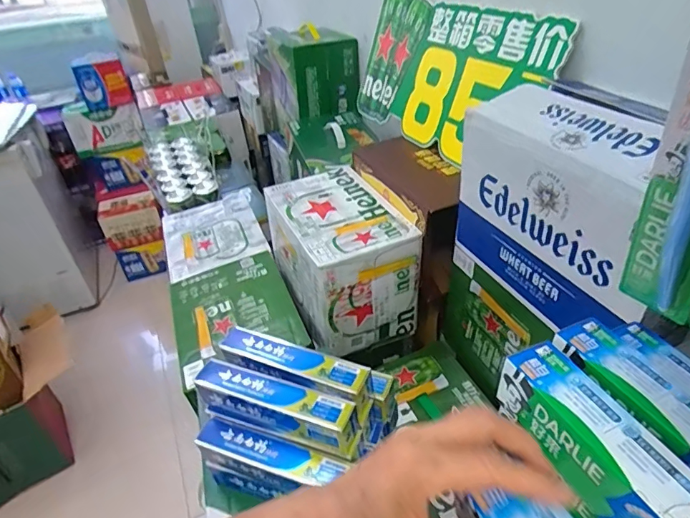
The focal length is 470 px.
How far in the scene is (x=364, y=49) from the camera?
4.249ft

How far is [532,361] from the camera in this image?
1.078 ft

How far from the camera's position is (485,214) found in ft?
1.95

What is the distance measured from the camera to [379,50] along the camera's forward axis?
1018 millimetres

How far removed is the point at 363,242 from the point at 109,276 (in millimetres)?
2318

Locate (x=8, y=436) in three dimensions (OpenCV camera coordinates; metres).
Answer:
(-1.096, 0.579, 1.516)

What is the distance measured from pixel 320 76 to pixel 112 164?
162.0 cm

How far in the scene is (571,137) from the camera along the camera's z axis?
47.3cm

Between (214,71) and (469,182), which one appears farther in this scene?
(214,71)

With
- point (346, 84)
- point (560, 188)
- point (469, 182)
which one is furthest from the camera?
point (346, 84)

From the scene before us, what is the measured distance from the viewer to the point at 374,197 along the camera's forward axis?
32.38 inches

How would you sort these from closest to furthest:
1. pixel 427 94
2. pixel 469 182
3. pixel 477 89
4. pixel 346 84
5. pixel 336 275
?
1. pixel 469 182
2. pixel 336 275
3. pixel 477 89
4. pixel 427 94
5. pixel 346 84

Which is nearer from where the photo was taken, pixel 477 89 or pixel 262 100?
pixel 477 89

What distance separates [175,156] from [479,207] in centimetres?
104.4

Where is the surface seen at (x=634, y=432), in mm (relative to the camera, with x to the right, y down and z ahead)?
(174, 104, 281)

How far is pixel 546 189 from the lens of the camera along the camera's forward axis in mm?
486

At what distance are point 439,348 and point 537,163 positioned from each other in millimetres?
446

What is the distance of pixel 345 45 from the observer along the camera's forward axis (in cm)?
122.4

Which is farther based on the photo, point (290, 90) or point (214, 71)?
point (214, 71)

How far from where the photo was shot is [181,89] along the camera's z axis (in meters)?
2.34

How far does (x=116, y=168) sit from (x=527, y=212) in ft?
7.91

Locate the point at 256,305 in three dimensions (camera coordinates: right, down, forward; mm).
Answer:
(-154, 80, 811)

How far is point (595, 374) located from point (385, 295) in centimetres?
43.8
